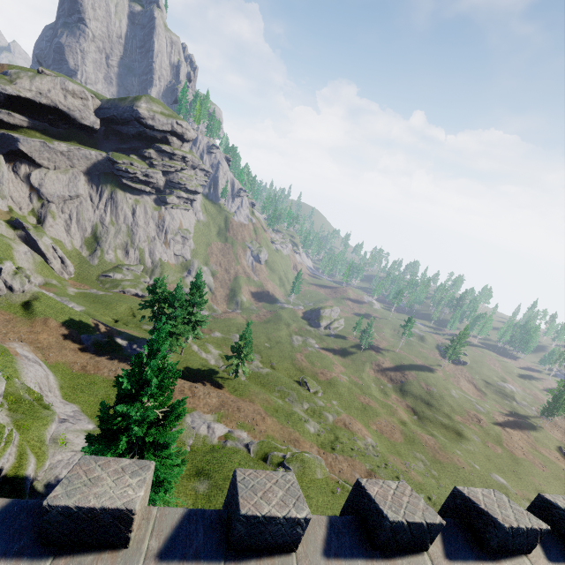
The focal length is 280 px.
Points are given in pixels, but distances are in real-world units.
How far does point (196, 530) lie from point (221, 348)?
55695 mm

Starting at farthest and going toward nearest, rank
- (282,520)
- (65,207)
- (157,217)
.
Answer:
(157,217)
(65,207)
(282,520)

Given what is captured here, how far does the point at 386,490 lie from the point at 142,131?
281 feet

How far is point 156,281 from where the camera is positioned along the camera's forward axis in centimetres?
3784

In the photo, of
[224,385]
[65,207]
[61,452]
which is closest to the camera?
[61,452]

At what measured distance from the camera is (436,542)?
6.29 m

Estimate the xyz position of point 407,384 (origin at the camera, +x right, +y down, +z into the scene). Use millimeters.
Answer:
(31644, 25830, 71562)

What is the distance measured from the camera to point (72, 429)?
23.2 m

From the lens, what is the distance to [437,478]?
42719mm

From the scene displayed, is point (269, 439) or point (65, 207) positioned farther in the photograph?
point (65, 207)

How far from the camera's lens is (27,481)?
16047 millimetres

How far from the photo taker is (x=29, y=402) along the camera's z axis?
20.2 m

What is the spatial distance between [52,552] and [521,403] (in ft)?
347

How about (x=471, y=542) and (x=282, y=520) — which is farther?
(x=471, y=542)

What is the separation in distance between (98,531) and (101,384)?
3461cm

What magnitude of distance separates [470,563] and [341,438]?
1535 inches

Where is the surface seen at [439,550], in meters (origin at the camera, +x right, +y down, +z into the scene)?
(3.41, 5.83, 6.15)

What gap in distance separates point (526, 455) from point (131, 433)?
251 feet

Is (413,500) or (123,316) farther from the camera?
(123,316)

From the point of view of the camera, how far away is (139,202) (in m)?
75.9

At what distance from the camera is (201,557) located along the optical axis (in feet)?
16.2

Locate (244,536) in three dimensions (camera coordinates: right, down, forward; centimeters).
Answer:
(-67, 452, 503)

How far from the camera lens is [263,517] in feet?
16.1
